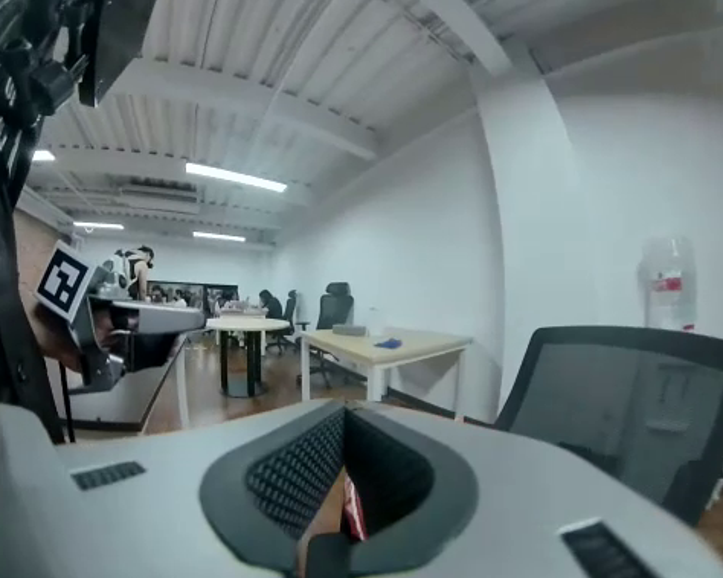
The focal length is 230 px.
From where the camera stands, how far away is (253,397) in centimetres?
204.8

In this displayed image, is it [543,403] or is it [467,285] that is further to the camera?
[467,285]

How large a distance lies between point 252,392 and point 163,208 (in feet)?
12.51

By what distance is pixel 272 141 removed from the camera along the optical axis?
2499mm

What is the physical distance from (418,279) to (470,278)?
0.53 meters

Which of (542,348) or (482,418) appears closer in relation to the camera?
(542,348)

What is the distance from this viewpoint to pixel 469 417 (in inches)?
67.48

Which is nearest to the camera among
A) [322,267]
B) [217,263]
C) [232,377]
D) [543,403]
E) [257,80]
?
[543,403]

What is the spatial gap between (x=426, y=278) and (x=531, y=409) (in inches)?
69.66

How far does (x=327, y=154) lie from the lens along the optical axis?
2923 mm

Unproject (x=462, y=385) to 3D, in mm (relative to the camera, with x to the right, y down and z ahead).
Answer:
(825, 773, 1726)

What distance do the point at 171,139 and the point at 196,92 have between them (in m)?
1.34

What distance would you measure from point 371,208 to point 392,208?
0.37 m

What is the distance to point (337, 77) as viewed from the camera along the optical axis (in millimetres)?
1607

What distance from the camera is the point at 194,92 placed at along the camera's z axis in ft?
4.23

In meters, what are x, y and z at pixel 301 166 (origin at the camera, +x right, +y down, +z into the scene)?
(-0.901, -1.870, 3.212)

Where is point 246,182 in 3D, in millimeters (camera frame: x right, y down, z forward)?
(-1367, -1288, 2430)

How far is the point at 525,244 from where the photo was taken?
1224 mm

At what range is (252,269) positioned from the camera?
5512 mm

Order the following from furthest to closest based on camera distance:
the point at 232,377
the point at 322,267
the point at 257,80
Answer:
the point at 322,267 → the point at 232,377 → the point at 257,80

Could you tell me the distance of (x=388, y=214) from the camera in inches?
97.92

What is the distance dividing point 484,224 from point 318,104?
196.9cm

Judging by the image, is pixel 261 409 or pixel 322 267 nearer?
pixel 261 409
